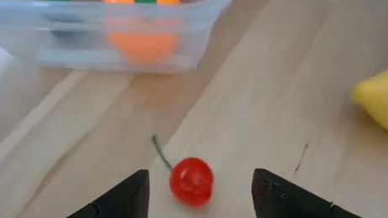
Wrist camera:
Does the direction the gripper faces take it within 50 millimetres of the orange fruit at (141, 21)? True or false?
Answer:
false
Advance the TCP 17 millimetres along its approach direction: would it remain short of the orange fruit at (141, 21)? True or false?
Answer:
true
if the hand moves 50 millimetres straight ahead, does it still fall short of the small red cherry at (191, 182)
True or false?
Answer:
false
